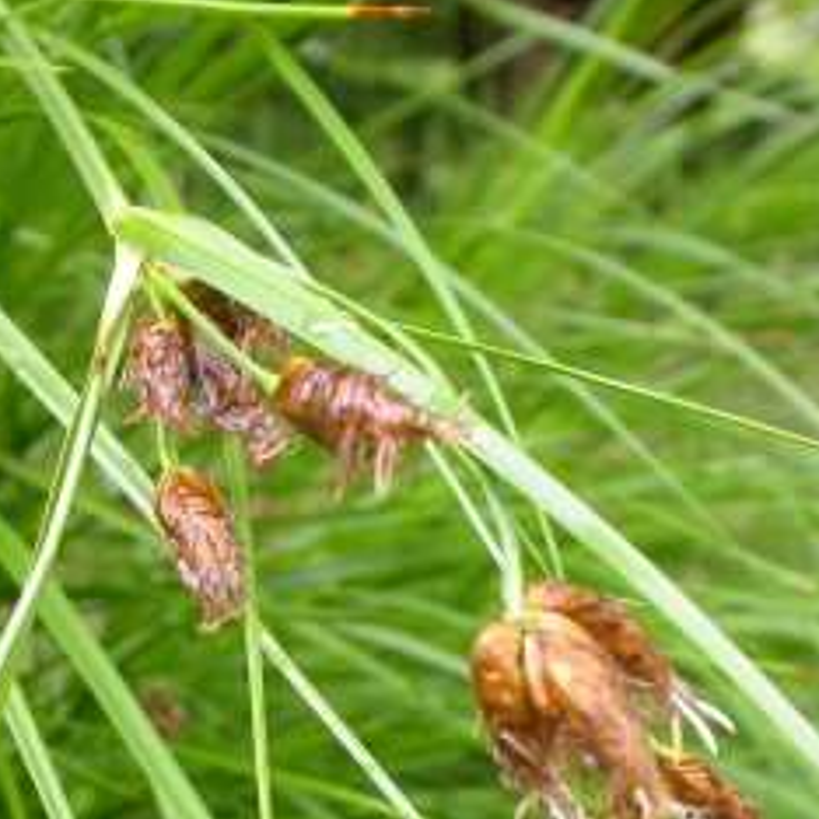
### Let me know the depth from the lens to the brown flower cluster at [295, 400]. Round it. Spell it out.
twenty-eight centimetres

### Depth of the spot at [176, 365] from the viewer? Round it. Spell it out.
thirty centimetres

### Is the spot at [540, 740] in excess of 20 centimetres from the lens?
yes

